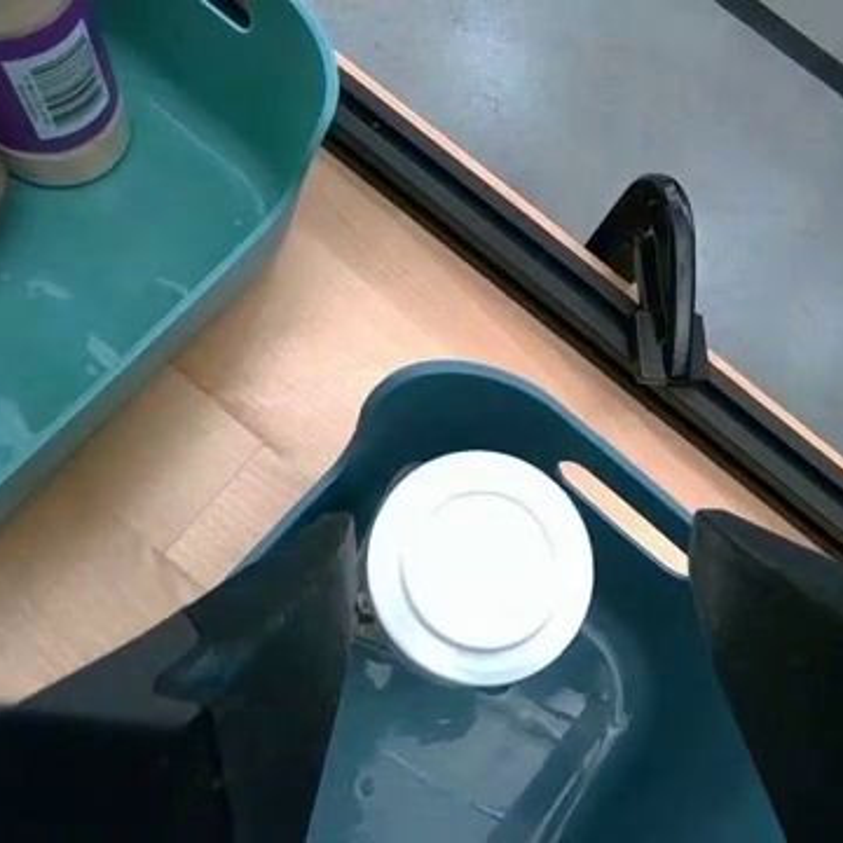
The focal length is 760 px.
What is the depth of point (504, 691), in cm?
24.5
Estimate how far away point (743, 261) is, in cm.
132.1
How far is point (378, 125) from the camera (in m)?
0.28
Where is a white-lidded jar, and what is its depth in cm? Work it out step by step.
Location: (478, 546)
Edge pixels: (478, 453), (478, 684)
Size in the image = 684 − 453 = 231 px
Physical size ≈ 4.4 cm
Depth = focal length × physical size / size in the image = 760 × 4.4 / 231 = 14.5 cm
